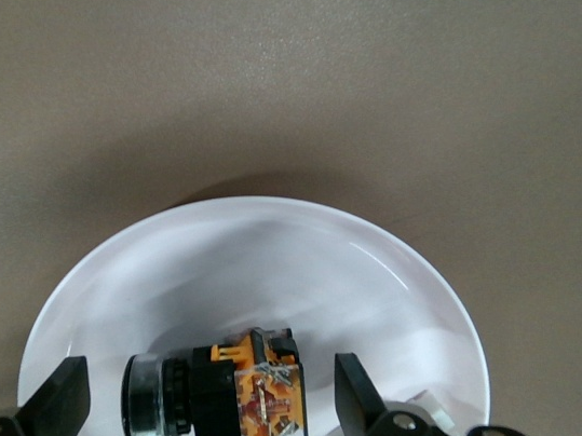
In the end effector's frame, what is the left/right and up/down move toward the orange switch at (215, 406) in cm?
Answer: Right 0.2 cm, down 1.0 cm.
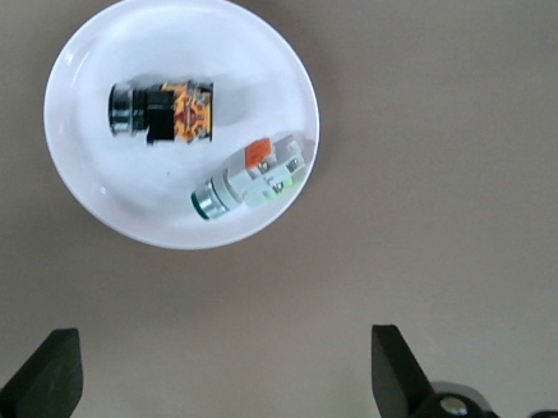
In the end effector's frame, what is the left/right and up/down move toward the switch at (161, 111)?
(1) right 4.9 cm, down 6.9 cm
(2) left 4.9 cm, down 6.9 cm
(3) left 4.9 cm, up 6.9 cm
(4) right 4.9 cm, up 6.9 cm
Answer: (3)
